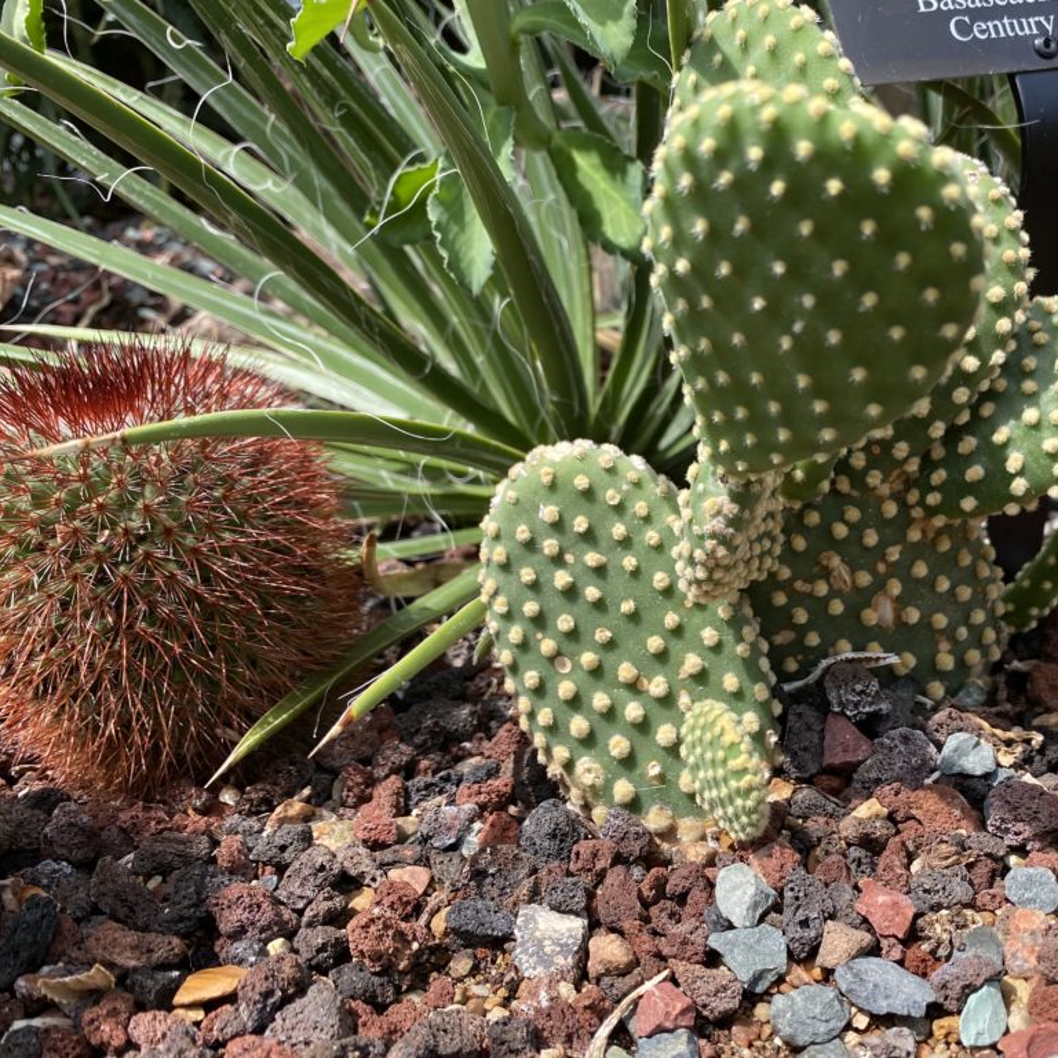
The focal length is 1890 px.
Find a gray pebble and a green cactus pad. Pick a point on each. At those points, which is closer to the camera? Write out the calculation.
Gray pebble: pixel (883, 988), depth ≈ 49.1 cm
Green cactus pad: pixel (807, 269), depth ≈ 43.5 cm
Compare the depths: 43.5 < 49.1
Closer to the camera: green cactus pad
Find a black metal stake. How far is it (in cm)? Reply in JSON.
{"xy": [1053, 223], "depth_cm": 60.9}
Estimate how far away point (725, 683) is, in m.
0.54
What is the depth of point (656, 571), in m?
0.54
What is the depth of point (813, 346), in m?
0.44
